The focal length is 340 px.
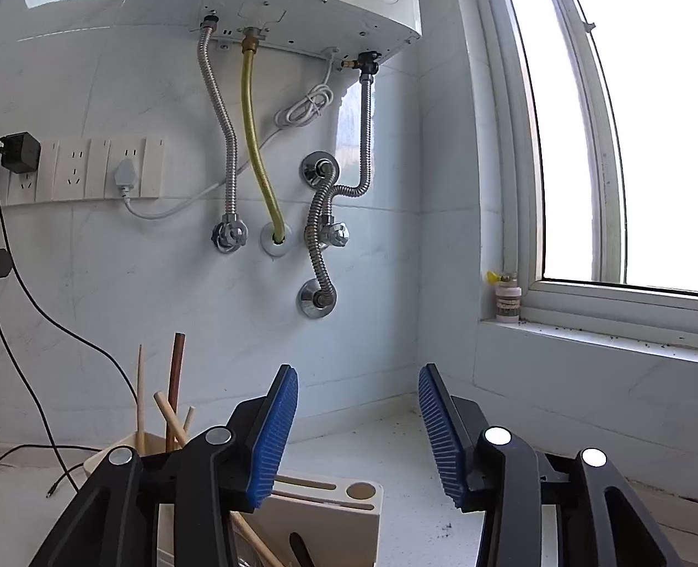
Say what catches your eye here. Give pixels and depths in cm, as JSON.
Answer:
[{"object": "chopsticks", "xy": [169, 422], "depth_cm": 16.8}, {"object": "holder", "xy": [337, 549], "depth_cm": 16.8}]

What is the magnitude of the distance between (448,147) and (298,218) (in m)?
0.304

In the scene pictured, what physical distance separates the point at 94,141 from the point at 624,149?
2.642 ft

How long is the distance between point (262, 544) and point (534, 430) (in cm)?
43.1

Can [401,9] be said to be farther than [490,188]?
No

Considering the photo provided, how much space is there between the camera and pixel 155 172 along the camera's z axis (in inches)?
15.59

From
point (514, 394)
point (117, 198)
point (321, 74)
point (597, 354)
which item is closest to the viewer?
point (597, 354)

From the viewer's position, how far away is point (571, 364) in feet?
1.250

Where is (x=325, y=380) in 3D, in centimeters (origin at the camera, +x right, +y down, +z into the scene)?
(-4.1, 16.6, 56.8)

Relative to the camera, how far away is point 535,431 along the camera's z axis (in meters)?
0.423

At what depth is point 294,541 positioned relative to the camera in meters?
0.171

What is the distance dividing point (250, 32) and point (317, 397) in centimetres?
60.7

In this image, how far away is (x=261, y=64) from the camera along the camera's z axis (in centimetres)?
45.7

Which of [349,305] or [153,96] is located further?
[349,305]

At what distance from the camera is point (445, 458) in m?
0.081

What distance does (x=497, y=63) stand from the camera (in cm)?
51.0

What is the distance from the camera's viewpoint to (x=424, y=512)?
1.145ft

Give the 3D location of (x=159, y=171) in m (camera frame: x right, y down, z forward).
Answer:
(-0.262, -0.156, 0.399)
